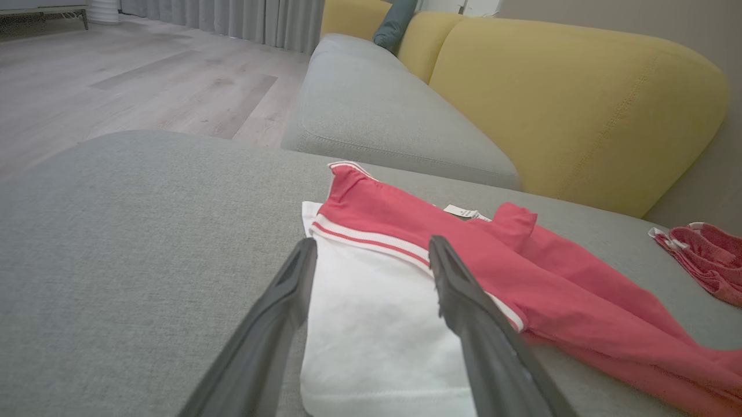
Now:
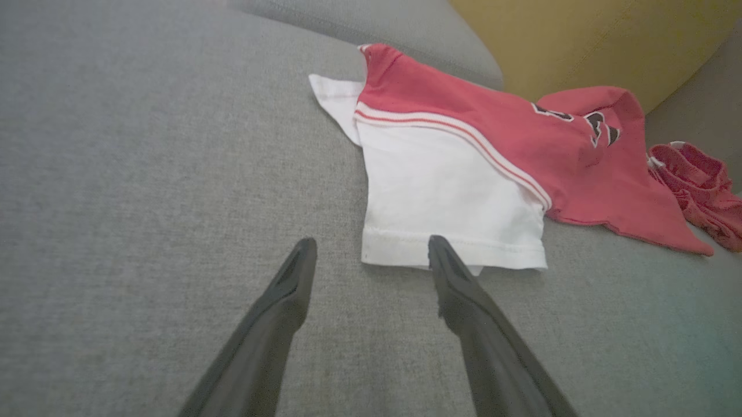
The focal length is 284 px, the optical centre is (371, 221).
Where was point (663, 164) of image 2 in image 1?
[687, 246]
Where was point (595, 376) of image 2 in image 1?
out of view
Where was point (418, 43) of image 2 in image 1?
[438, 154]
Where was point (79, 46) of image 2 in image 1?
[199, 202]
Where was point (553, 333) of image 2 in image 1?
out of view
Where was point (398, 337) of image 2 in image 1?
out of view
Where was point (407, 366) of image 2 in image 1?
out of view
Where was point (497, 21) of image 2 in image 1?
[505, 125]
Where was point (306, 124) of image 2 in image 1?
hidden
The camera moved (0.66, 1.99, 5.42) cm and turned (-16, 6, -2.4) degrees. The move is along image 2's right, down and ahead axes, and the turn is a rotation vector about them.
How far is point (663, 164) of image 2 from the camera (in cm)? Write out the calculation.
In image 1: (687, 246)
Lens distortion: too large to triangulate
Estimated depth ≈ 38.2 cm
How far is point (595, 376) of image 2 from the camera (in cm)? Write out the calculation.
In image 1: out of view, so can't triangulate
Estimated depth ≈ 15.5 cm
